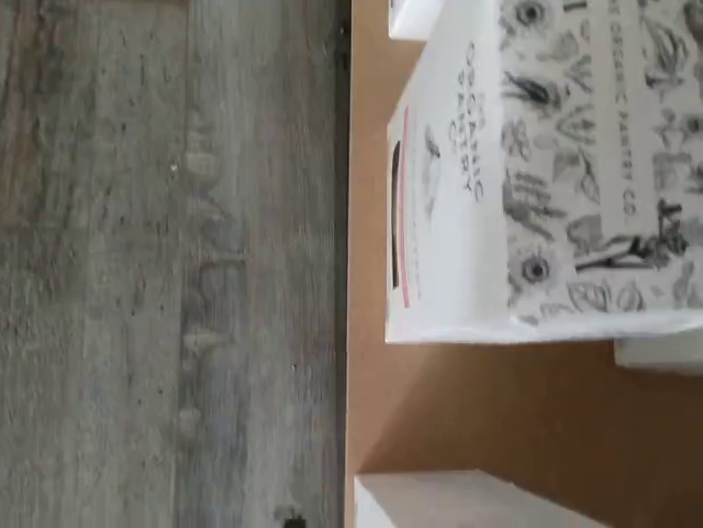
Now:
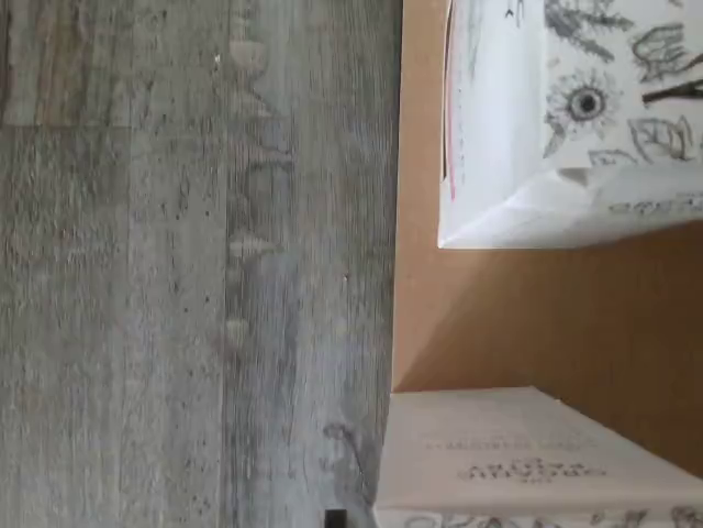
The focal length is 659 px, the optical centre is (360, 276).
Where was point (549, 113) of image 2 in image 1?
[510, 276]
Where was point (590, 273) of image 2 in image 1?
[512, 363]
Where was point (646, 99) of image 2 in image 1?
[578, 268]
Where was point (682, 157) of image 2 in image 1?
[605, 310]
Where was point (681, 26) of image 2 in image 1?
[599, 218]
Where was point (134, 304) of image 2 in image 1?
[88, 397]
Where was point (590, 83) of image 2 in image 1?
[538, 255]
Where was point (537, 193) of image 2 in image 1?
[498, 326]
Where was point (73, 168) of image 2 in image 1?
[30, 268]
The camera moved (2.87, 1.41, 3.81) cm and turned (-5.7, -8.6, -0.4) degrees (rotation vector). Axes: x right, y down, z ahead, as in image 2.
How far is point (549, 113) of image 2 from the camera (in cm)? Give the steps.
In image 1: (510, 276)
Lens distortion: small
Without the rotation = (510, 276) rotated by (5.7, 8.6, 0.4) degrees = (620, 210)
Parallax in y = 210 - 113 = 97 px
Pixels from centre = 210 - 276 = -66 px
Depth = (focal length * move down - pixels from centre * move ahead) / parallax = (659 * 1.41 - (-66) * 3.81) / 97 = (929.19 - (-251.46)) / 97 = 1180.65 / 97 = 12.2 cm
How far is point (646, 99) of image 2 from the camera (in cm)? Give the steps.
In image 1: (578, 268)
Lens distortion: small
Without the rotation = (578, 268) rotated by (5.7, 8.6, 0.4) degrees = (697, 201)
Parallax in y = 201 - 99 = 102 px
Pixels from centre = 201 - 276 = -75 px
Depth = (focal length * move down - pixels from centre * move ahead) / parallax = (659 * 1.41 - (-75) * 3.81) / 102 = (929.19 - (-285.75)) / 102 = 1214.94 / 102 = 11.9 cm
